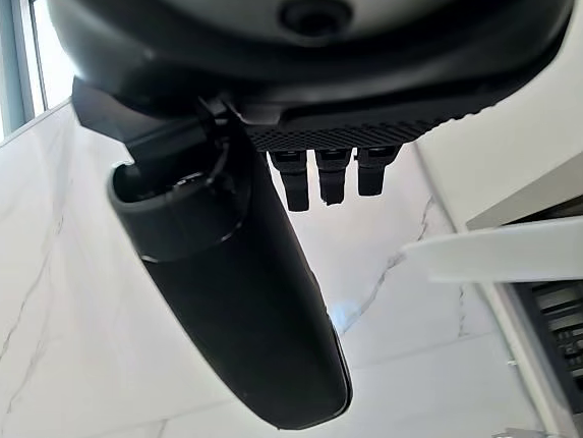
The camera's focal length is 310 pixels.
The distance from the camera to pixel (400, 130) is 7.1 cm.
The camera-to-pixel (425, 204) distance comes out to 54.5 cm.
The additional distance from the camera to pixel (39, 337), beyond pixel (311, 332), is 61.2 cm.
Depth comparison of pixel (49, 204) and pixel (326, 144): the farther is pixel (49, 204).
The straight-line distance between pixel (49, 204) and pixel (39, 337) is 30.8 cm.
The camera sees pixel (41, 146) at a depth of 77.2 cm.
